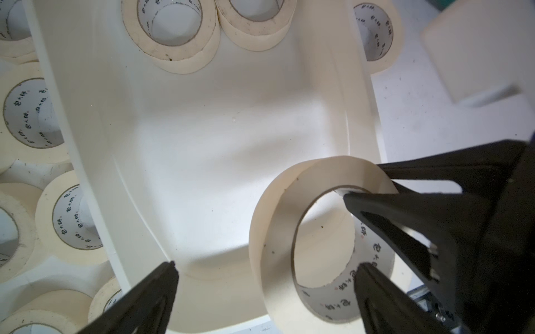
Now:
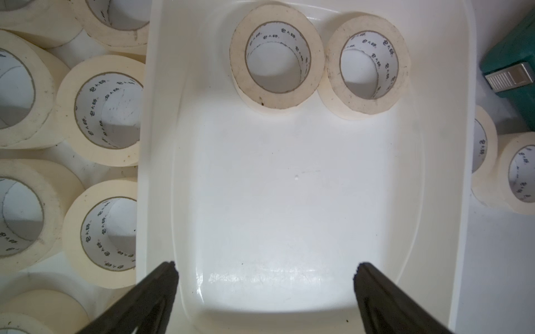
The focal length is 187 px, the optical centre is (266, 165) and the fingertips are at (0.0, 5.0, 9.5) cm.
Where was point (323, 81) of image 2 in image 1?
[222, 20]
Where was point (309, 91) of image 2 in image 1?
[208, 33]
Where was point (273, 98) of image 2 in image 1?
[178, 51]
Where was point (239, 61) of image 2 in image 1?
[136, 29]
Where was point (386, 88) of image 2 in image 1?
[281, 5]
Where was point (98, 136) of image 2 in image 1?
[41, 144]
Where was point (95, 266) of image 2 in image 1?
[78, 250]
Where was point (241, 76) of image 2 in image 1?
[142, 41]
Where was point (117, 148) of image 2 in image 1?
[57, 145]
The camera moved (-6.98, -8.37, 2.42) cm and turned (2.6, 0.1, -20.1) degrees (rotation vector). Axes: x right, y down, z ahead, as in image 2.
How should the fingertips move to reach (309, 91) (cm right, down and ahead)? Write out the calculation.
In image 1: (208, 33)
Lens distortion: small
With the camera's turn undone = (208, 33) rotated by (-2.6, -0.1, 20.1) degrees = (255, 34)
Disparity in y = 34 - 91 = -57 px
Pixels from centre = 34 - 165 = -131 px
Depth = (focal length · move down - pixels from centre · move ahead) / disparity = (187 · (-8.37) - (-131) · 2.42) / (-57) = (-1565.19 - (-317.02)) / (-57) = -1248.17 / (-57) = 21.9 cm
Right of the camera ≈ 5.0 cm
Down from the camera ≈ -8.2 cm
From the fingertips = (right, down, depth) - fingertips = (5.0, -8.2, 21.9) - (0.0, 5.0, 9.5) = (5.0, -13.2, 12.4) cm
Would closing now pinch that exact spot? no
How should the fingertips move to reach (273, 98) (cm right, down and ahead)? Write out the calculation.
In image 1: (178, 51)
Lens distortion: small
With the camera's turn undone = (178, 51) rotated by (-2.6, -0.1, 20.1) degrees = (222, 40)
Disparity in y = 40 - 98 = -58 px
Pixels from centre = 40 - 165 = -125 px
Depth = (focal length · move down - pixels from centre · move ahead) / disparity = (187 · (-8.37) - (-125) · 2.42) / (-58) = (-1565.19 - (-302.5)) / (-58) = -1262.69 / (-58) = 21.8 cm
Right of the camera ≈ 0.8 cm
Down from the camera ≈ -7.4 cm
From the fingertips = (right, down, depth) - fingertips = (0.8, -7.4, 21.8) - (0.0, 5.0, 9.5) = (0.8, -12.4, 12.3) cm
Would closing now pinch that exact spot? no
